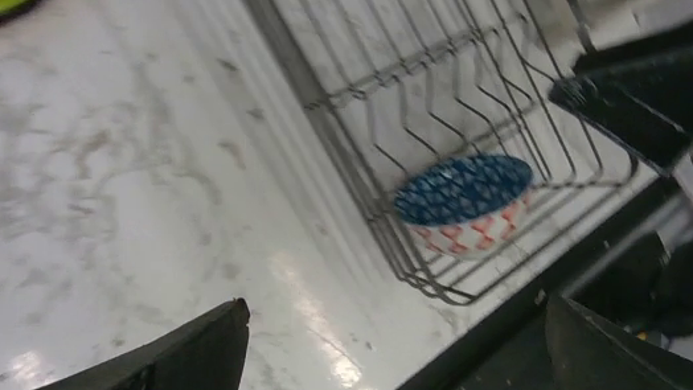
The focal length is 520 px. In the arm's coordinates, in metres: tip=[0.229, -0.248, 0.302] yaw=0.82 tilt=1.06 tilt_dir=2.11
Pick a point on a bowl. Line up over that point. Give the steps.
Bowl: at (466, 204)
Spot straight below the gripper: (237, 306)
Error right in the image ~ 0.194 m
Error up in the image ~ 0.091 m
Image right, in the arm's axes = (cos(yaw), sin(yaw)) = (cos(0.82), sin(0.82)) = (0.682, 0.731)
Image up, in the arm's axes = (-sin(yaw), cos(yaw)) = (-0.731, 0.682)
Move = error right * image right + error up * image up = 0.194 * (0.682, 0.731) + 0.091 * (-0.731, 0.682) = (0.066, 0.204) m
Target = tip + move = (0.229, -0.248) + (0.066, 0.204) = (0.295, -0.044) m
Distance to move = sqrt(0.066**2 + 0.204**2) = 0.214 m
Already lined up (within 0.02 m)? 0.214 >= 0.02, so no
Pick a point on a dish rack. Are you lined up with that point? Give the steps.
Dish rack: at (404, 29)
Spot straight below the gripper: (237, 306)
Error right in the image ~ 0.147 m
Error up in the image ~ 0.266 m
Image right, in the arm's axes = (cos(yaw), sin(yaw)) = (cos(0.82), sin(0.82)) = (0.682, 0.731)
Image up, in the arm's axes = (-sin(yaw), cos(yaw)) = (-0.731, 0.682)
Move = error right * image right + error up * image up = 0.147 * (0.682, 0.731) + 0.266 * (-0.731, 0.682) = (-0.094, 0.289) m
Target = tip + move = (0.229, -0.248) + (-0.094, 0.289) = (0.135, 0.041) m
Distance to move = sqrt((-0.094)**2 + 0.289**2) = 0.304 m
Lined up (within 0.02 m)? 0.304 >= 0.02, so no
